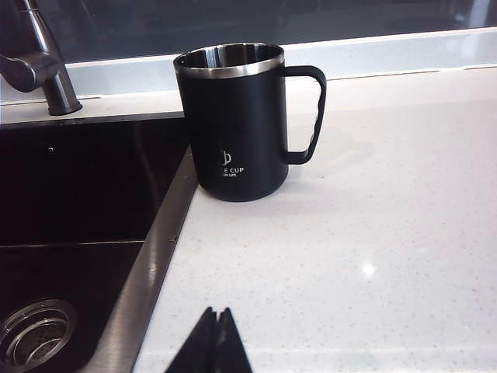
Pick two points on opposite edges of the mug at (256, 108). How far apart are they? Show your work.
True size ≈ 12.8 cm
Edges: (243, 42), (274, 190)
Size in the image = sqrt((274 - 243)^2 + (190 - 42)^2) = 151 px
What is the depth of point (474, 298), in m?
0.199
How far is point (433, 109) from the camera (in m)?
0.432
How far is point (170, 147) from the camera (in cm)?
45.3
